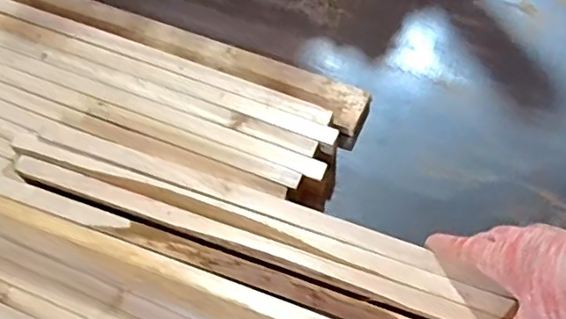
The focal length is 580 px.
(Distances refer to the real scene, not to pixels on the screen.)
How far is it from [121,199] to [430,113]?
0.338 meters

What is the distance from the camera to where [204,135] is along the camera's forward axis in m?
0.590

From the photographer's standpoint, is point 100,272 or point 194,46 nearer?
point 100,272

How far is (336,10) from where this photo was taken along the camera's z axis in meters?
0.690

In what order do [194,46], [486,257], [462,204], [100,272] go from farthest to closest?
[194,46] → [462,204] → [100,272] → [486,257]

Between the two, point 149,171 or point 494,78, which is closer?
point 149,171

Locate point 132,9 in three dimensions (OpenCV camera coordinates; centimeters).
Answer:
(-18.0, -17.8, 69.7)

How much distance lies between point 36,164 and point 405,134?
37.5 centimetres

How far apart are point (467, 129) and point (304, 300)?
274 mm

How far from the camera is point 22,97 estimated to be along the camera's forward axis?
0.622 m

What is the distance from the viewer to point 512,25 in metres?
0.665

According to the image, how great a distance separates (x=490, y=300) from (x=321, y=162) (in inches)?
8.00

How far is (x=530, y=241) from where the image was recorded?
16.95 inches

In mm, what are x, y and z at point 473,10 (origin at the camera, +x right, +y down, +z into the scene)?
(218, -170, 675)

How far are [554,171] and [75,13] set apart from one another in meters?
0.560

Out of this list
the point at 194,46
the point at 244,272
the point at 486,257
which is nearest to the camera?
the point at 486,257

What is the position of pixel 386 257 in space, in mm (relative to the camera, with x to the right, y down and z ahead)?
(88, 83, 487)

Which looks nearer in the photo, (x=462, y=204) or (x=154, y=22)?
(x=462, y=204)

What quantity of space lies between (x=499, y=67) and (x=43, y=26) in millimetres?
508

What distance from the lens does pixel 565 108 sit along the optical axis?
621mm

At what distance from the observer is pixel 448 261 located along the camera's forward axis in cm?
48.3

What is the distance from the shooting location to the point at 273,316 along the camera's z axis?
47.9cm

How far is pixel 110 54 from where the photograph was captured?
2.074 feet
